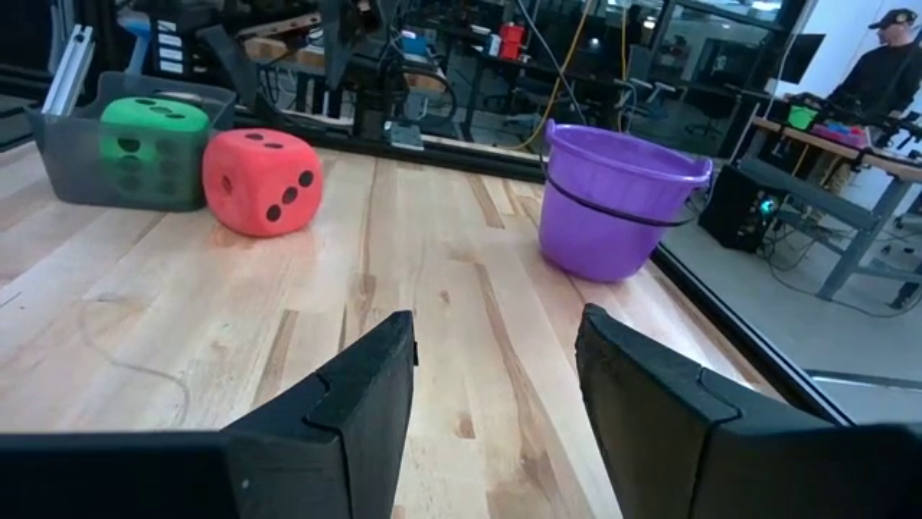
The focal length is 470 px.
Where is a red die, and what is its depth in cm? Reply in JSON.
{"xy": [262, 179], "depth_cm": 40.5}
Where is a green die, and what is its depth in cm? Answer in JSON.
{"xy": [149, 143], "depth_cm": 40.4}
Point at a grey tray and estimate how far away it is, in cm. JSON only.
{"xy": [72, 172], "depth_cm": 40.7}
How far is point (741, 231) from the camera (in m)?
3.087
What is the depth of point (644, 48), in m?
4.338
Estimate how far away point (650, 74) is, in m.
4.434
